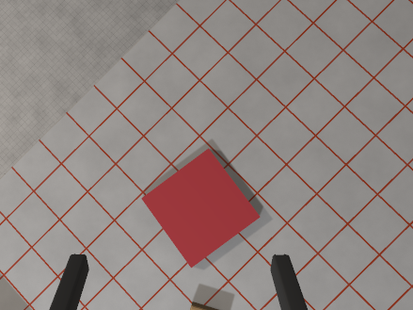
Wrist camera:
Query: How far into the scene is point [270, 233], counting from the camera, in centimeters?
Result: 44.0 centimeters
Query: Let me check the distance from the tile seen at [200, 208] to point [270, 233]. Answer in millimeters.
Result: 94 millimeters
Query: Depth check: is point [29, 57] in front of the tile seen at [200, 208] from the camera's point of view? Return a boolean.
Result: false
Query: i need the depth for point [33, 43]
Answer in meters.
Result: 1.147 meters
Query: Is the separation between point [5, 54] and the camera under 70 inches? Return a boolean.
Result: true
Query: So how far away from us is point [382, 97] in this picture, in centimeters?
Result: 45.5 centimeters
